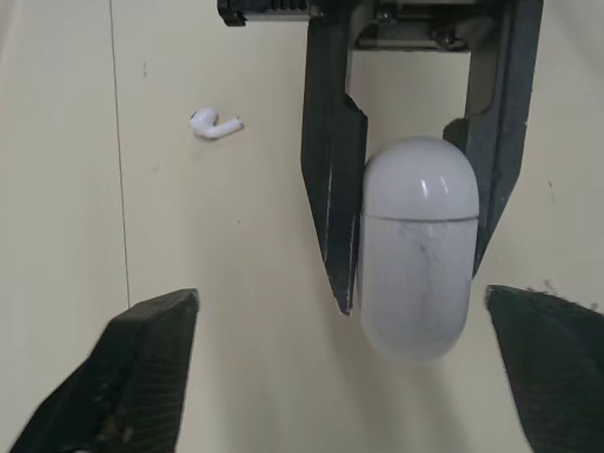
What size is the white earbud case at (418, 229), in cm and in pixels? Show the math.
Physical size ≈ 4.9 cm
Endpoints: (407, 361), (426, 138)
Size in pixels = √((426 − 407)² + (361 − 138)²) = 224 px
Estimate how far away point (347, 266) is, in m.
0.102
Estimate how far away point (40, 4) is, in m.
0.359
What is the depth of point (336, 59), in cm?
10.7
